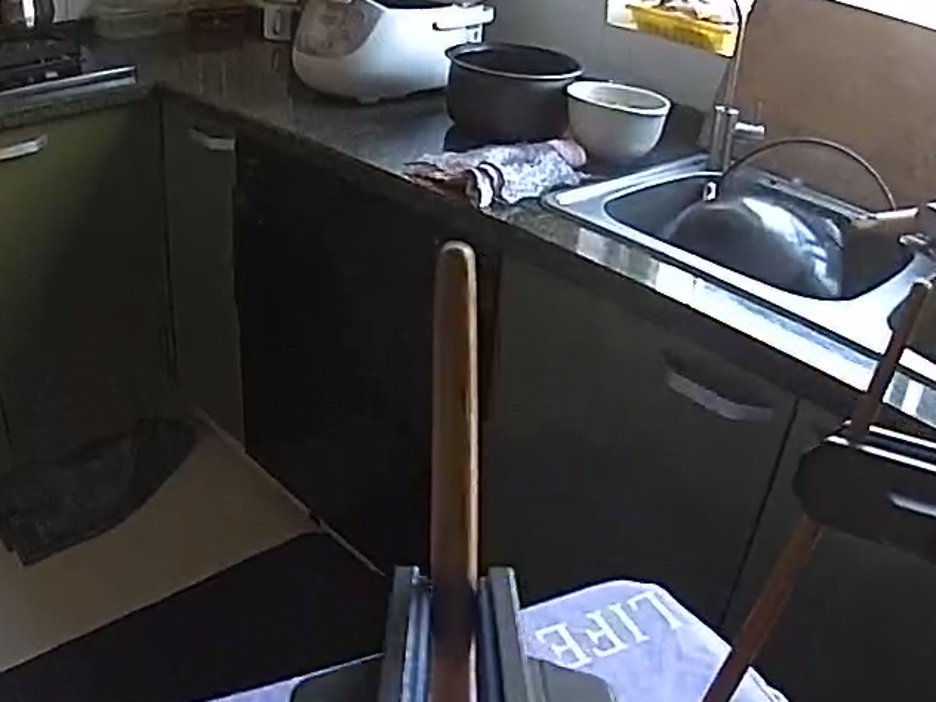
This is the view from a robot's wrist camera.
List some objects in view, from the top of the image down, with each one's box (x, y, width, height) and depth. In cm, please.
1. silver faucet: [706, 27, 60, 142], 127.0 cm
2. black pot: [446, 44, 136, 100], 126.8 cm
3. white bowl: [566, 80, 105, 84], 122.6 cm

